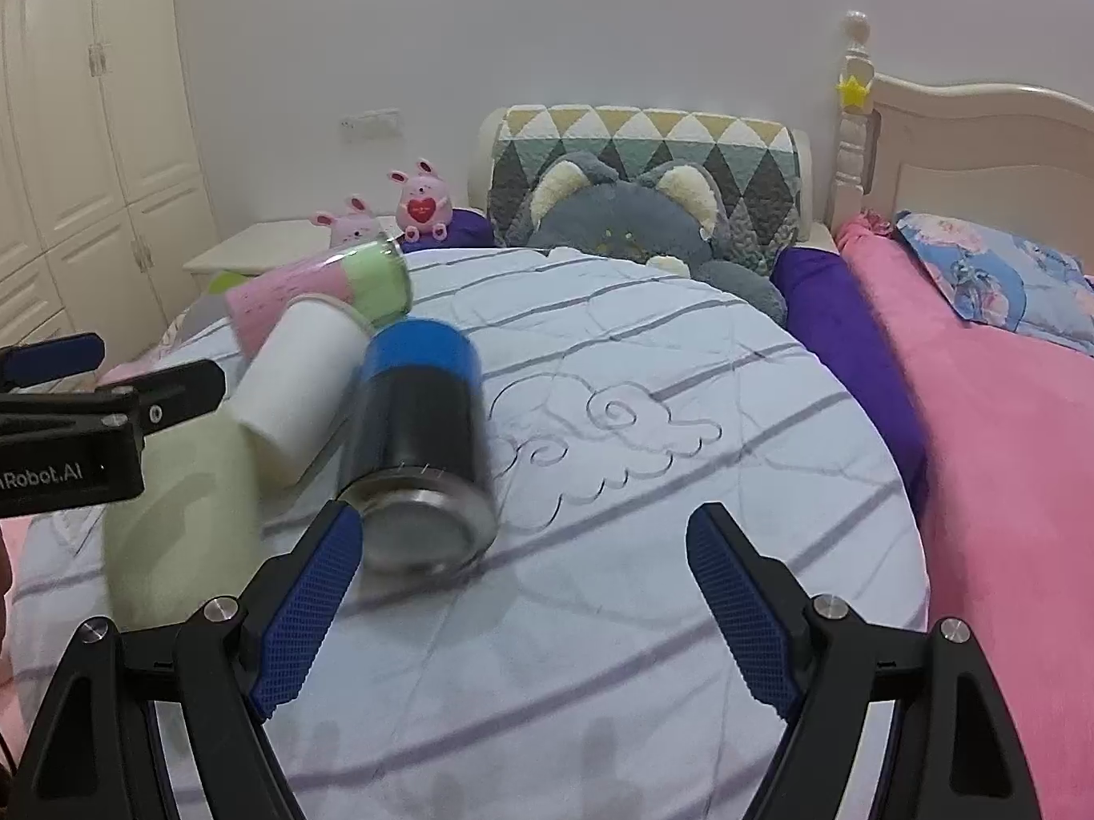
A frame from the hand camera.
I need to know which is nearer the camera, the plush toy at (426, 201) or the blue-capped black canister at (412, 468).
the blue-capped black canister
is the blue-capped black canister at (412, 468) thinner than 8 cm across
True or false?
true
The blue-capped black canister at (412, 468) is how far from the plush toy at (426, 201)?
84.4 cm
